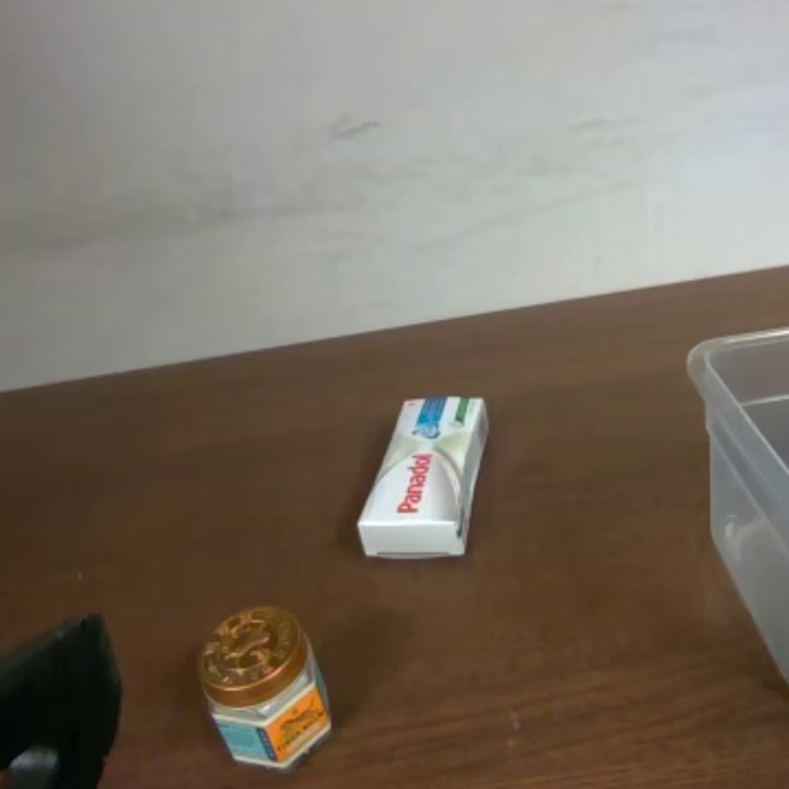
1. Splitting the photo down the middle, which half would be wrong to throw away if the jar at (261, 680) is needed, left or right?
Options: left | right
left
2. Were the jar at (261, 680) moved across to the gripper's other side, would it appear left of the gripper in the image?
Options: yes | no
no
